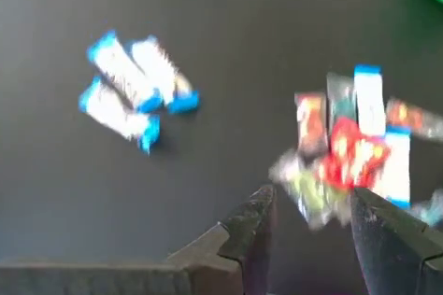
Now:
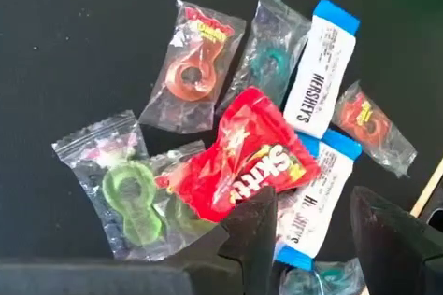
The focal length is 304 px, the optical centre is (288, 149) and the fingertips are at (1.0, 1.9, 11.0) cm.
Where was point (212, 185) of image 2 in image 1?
[339, 172]
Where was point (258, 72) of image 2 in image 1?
[339, 113]
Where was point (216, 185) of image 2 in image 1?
[341, 171]
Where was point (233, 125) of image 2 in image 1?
[337, 141]
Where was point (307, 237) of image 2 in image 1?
[398, 189]
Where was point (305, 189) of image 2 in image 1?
[386, 163]
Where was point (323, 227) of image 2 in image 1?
[406, 181]
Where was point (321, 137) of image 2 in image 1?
[384, 134]
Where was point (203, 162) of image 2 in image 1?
[331, 163]
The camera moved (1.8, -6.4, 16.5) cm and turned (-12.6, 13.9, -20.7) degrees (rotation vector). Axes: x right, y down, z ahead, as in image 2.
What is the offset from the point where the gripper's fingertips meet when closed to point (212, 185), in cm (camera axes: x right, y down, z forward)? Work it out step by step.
In image 1: (339, 172)
Lens distortion: small
Without the rotation = (339, 172) rotated by (12.6, -13.9, 20.7) degrees = (267, 109)
Parallax in y = 109 - 185 = -76 px
Pixels from centre = 109 - 149 = -40 px
Depth = (focal length · move down - pixels from centre · move ahead) / parallax = (304 · (-6.4) - (-40) · 16.5) / (-76) = (-1945.6 - (-660)) / (-76) = -1285.6 / (-76) = 16.9 cm
Right of the camera = (x - centre x) · depth / focal length = (212 - 288) · 16.9 / 304 = -4.2 cm
Down from the camera = (y - centre y) · depth / focal length = (185 - 149) · 16.9 / 304 = 2.0 cm
Offset = (right, down, depth) - fingertips = (-4.2, 2.0, 16.9) - (1.0, 1.9, 11.0) = (-5.2, 0.1, 5.9) cm
Between the fingers? no
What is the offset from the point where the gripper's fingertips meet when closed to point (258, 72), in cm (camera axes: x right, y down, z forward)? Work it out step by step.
In image 1: (339, 113)
Lens distortion: small
Without the rotation = (339, 113) rotated by (12.6, -13.9, 20.7) degrees = (289, 53)
Parallax in x = 289 - 258 = 31 px
Pixels from centre = 289 - 288 = 1 px
Depth = (focal length · move right - pixels from centre · move ahead) / parallax = (304 · 1.8 - 1 · 16.5) / 31 = (547.2 - 16.5) / 31 = 530.7 / 31 = 17.1 cm
Right of the camera = (x - centre x) · depth / focal length = (258 - 288) · 17.1 / 304 = -1.7 cm
Down from the camera = (y - centre y) · depth / focal length = (72 - 149) · 17.1 / 304 = -4.3 cm
Offset = (right, down, depth) - fingertips = (-1.7, -4.3, 17.1) - (1.0, 1.9, 11.0) = (-2.7, -6.2, 6.1) cm
Between the fingers? no
